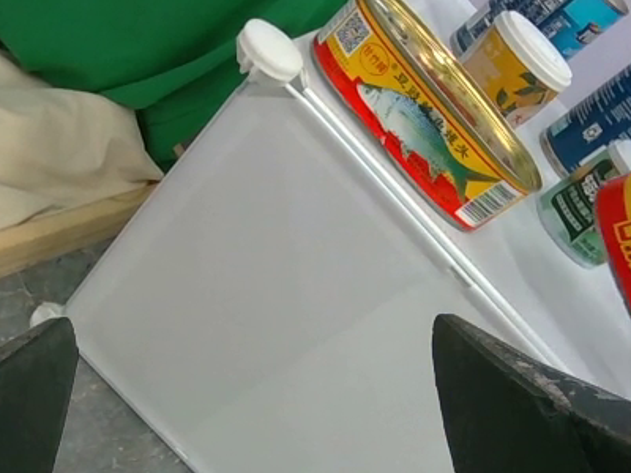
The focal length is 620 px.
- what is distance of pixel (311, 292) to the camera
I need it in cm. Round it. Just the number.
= 37
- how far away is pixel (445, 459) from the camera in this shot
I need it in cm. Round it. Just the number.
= 38
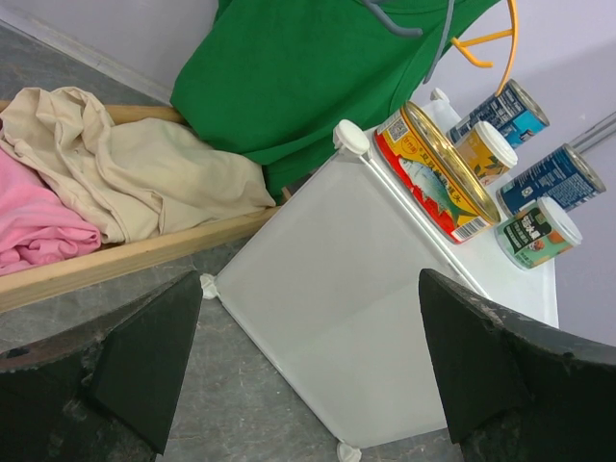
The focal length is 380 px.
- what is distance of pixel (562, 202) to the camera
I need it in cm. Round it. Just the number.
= 52
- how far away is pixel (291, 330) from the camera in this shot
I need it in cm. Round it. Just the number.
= 48
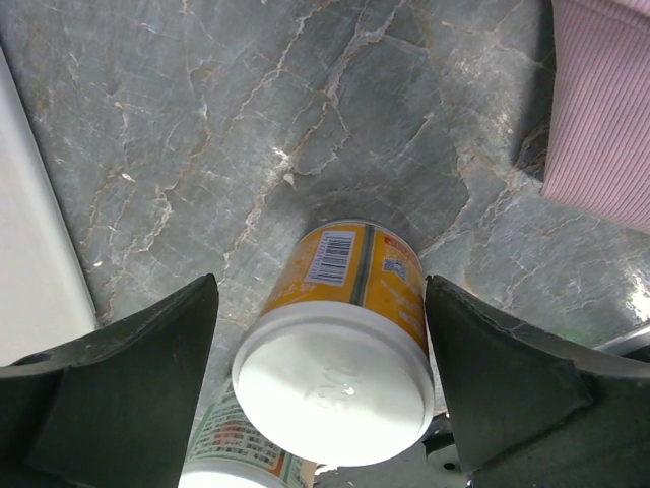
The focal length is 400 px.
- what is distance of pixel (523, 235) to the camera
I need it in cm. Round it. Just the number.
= 17
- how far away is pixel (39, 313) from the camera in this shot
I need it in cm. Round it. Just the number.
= 19
